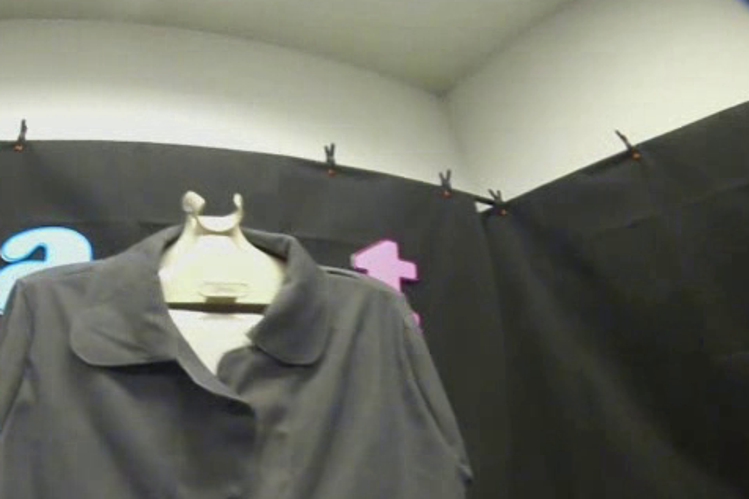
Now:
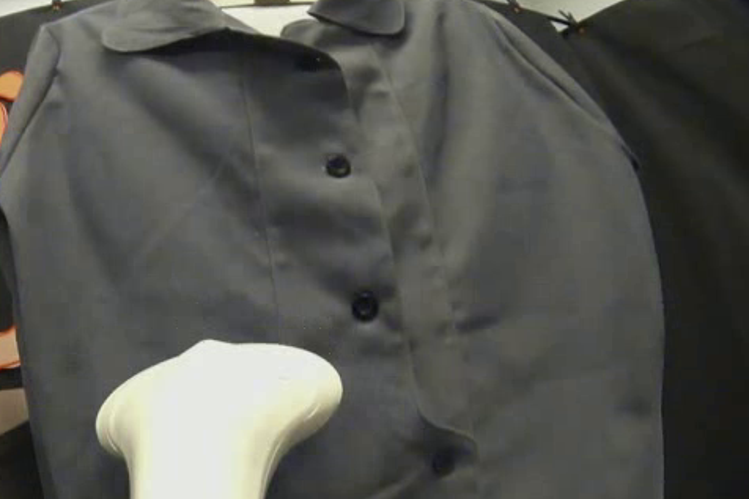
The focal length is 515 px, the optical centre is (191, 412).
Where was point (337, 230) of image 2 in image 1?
out of view
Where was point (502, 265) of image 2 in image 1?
out of view
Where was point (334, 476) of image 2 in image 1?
out of view
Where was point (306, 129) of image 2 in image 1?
[216, 472]
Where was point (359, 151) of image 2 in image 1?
[252, 494]
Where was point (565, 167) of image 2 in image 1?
[410, 490]
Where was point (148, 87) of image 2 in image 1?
[103, 407]
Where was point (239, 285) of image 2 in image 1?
out of view
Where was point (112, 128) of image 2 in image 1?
[73, 446]
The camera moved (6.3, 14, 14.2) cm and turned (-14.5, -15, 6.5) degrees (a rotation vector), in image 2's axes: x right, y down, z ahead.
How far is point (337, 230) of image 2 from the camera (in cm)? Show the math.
Match in image 1: out of view, so can't triangulate
Depth: about 27.2 cm
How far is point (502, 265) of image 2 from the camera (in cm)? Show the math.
Match in image 1: out of view, so can't triangulate
Depth: about 26.5 cm
